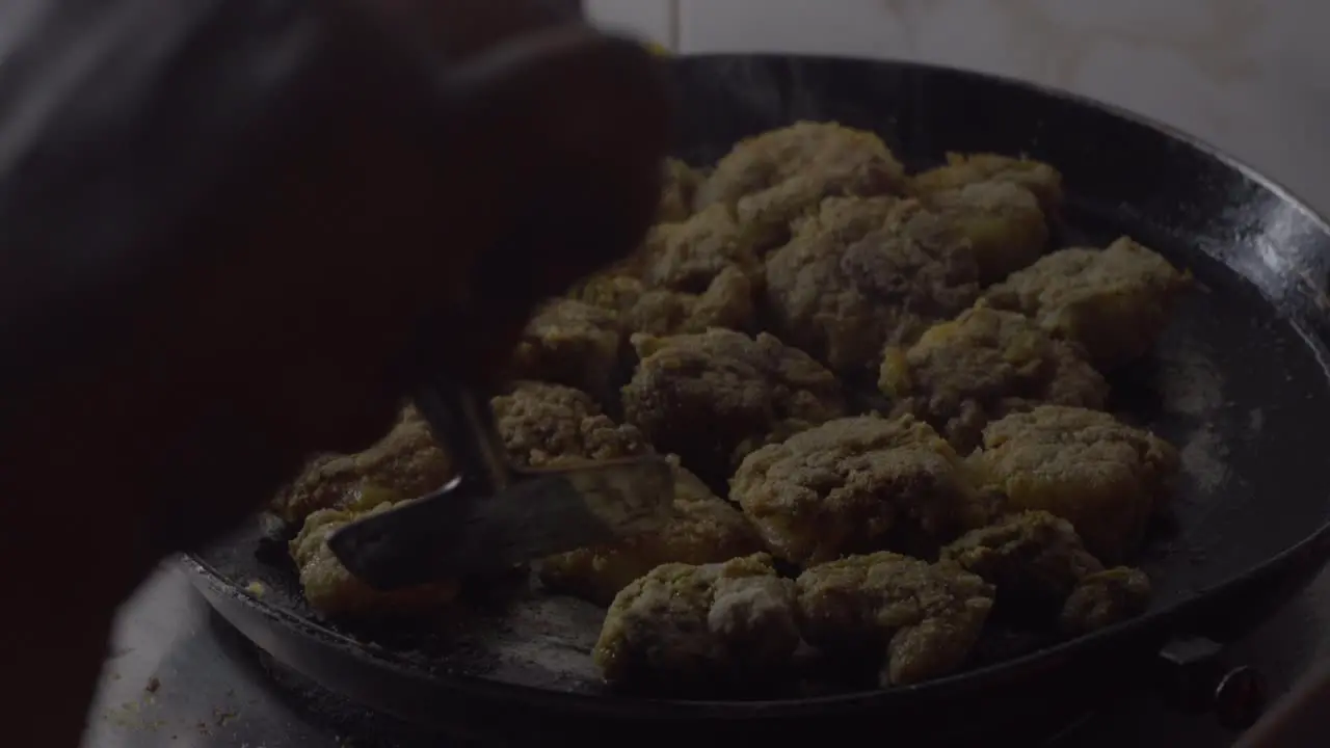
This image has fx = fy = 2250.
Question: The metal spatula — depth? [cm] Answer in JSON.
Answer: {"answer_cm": 51.3}

